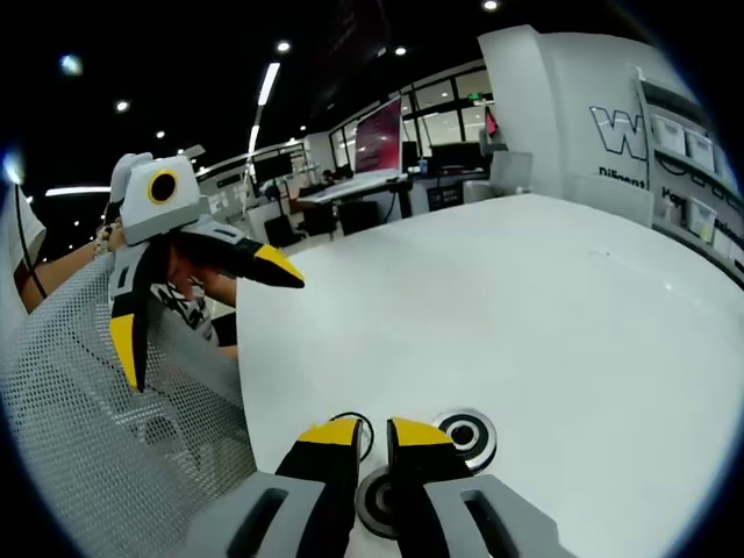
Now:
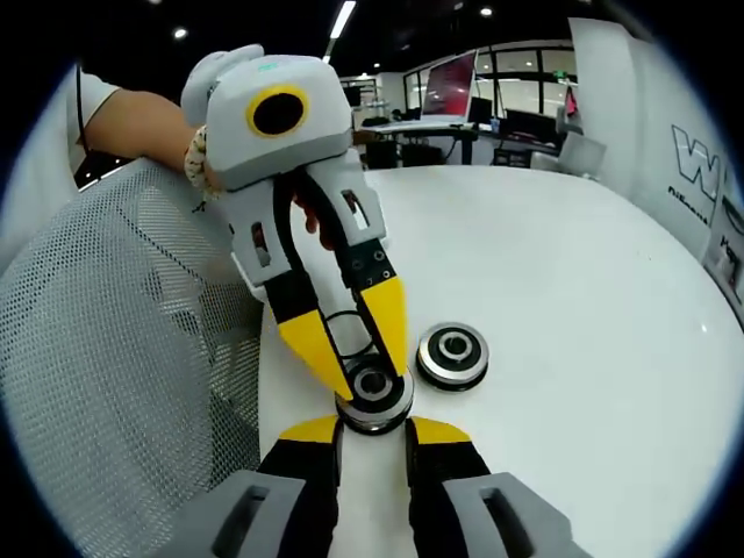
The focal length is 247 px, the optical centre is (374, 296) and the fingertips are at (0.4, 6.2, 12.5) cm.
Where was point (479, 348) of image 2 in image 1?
[486, 431]
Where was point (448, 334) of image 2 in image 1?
[453, 424]
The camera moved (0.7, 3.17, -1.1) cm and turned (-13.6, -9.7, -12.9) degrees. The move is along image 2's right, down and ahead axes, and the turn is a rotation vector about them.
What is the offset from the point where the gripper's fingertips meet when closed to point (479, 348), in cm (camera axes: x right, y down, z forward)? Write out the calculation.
In image 1: (486, 431)
Lens distortion: too large to triangulate
Estimated depth ≈ 13.3 cm
Right of the camera ≈ 6.1 cm
Down from the camera ≈ 3.0 cm
From the fingertips = (right, down, depth) - fingertips = (6.1, 3.0, 13.3) - (0.4, 6.2, 12.5) = (5.7, -3.2, 0.8) cm
If I closed now, would that point be between the fingertips? no
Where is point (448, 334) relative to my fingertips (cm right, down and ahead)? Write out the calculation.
In image 1: (453, 424)
Lens distortion: too large to triangulate
Estimated depth ≈ 14.0 cm
Right of the camera = (x - centre x) · depth / focal length = (448 - 374) · 14.0 / 247 = 4.2 cm
Down from the camera = (y - centre y) · depth / focal length = (334 - 296) · 14.0 / 247 = 2.2 cm
From the fingertips = (right, down, depth) - fingertips = (4.2, 2.2, 14.0) - (0.4, 6.2, 12.5) = (3.8, -4.0, 1.5) cm
If I closed now, would that point be between the fingertips? no
